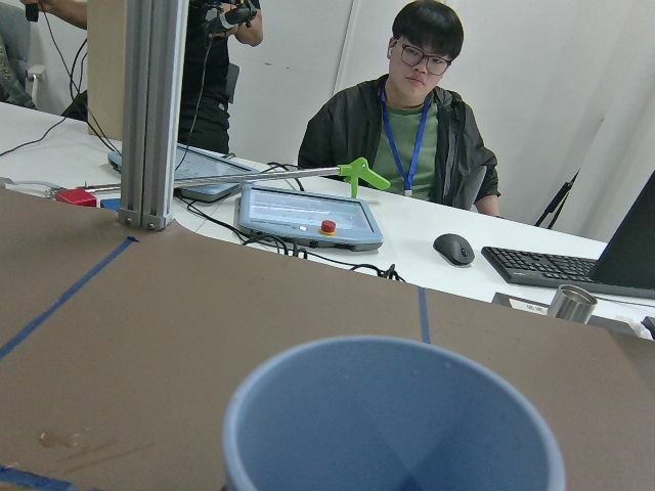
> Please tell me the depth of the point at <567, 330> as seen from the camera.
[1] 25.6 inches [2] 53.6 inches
1
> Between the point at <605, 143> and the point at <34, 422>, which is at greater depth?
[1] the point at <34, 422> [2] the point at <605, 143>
2
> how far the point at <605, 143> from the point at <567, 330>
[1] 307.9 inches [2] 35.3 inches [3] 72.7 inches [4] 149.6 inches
3
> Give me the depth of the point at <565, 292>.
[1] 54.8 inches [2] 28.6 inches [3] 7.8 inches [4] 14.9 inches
2
